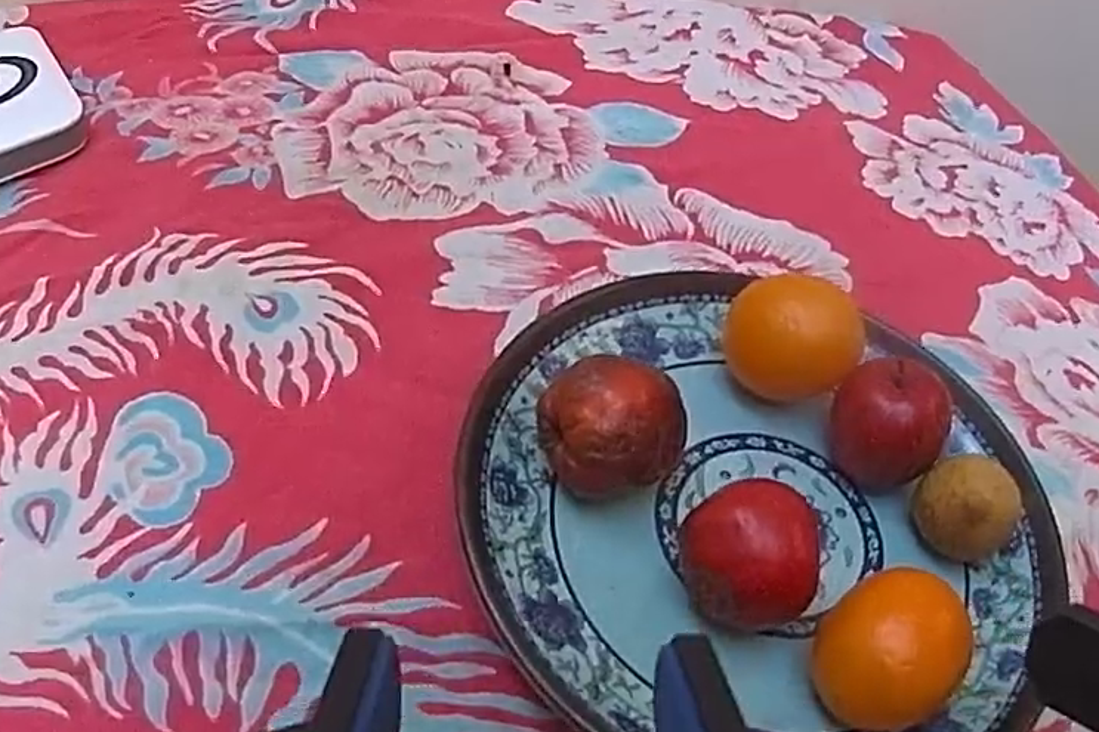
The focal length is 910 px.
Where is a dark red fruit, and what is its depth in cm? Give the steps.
Pixel: (611, 428)
Endpoints: (542, 447), (681, 401)
Apparent size = sqrt((681 - 542)^2 + (447 - 401)^2) = 146 px
Real size: about 3.1 cm
Depth = focal length * real size / apparent size = 910 * 3.1 / 146 = 19.3 cm
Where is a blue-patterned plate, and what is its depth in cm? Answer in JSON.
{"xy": [515, 583], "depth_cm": 18.0}
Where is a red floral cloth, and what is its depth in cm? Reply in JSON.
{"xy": [42, 450], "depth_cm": 19.6}
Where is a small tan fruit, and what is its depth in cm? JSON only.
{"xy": [966, 506], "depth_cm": 18.8}
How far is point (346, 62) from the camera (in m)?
0.325
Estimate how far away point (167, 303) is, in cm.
23.0
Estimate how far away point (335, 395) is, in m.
0.219
